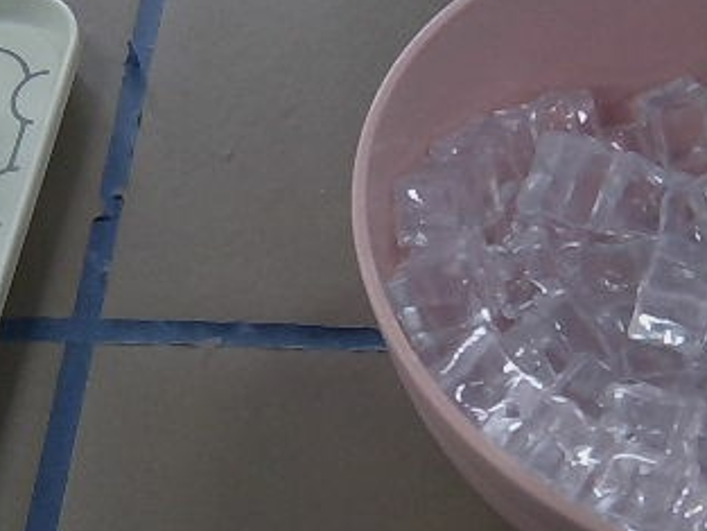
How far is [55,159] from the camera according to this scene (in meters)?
0.40

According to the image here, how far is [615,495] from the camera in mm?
222

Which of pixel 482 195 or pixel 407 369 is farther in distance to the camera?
pixel 482 195

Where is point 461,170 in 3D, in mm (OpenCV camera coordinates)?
(31, -27, 306)

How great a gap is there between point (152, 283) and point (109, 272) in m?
0.02

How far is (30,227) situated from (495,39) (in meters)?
0.18

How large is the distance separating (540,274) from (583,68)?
0.08 meters

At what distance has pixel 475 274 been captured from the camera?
0.28 m

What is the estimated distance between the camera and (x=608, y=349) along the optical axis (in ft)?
0.95

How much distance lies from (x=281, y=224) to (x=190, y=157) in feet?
0.16

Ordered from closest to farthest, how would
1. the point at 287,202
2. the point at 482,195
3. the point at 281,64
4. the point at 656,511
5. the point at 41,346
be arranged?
the point at 656,511
the point at 482,195
the point at 41,346
the point at 287,202
the point at 281,64

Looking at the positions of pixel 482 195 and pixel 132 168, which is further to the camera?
pixel 132 168

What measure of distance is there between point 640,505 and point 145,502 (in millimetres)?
158

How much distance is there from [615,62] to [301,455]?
156 mm

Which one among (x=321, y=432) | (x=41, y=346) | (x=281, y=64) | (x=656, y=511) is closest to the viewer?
(x=656, y=511)

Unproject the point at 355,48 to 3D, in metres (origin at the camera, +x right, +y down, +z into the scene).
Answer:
(0.001, -0.087, 0.432)

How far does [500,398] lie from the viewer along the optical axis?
245 millimetres

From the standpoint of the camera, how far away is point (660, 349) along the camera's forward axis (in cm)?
29.1

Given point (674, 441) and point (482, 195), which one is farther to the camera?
point (482, 195)

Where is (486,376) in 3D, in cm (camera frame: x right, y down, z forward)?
(3.2, 2.6, 25.0)

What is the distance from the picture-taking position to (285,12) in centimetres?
44.6

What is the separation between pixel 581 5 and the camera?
1.061 ft

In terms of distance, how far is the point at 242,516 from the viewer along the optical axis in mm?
313
